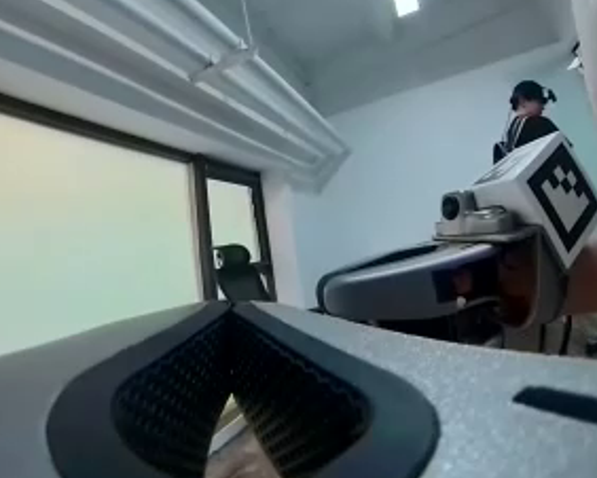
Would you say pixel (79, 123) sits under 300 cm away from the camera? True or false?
true
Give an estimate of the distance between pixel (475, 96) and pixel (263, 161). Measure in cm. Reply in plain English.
The vector from pixel (475, 96) to pixel (263, 161) has a length of 238.8 cm.
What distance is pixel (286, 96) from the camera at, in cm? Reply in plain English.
Pixel (286, 96) has a depth from the camera of 193.7 cm.
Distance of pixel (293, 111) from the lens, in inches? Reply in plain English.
The camera sees pixel (293, 111) at a depth of 90.2 in.
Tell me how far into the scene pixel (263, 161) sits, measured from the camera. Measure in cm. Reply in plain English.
The z-distance from the camera to pixel (263, 161) is 269.9 cm.
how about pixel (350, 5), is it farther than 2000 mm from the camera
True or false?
true
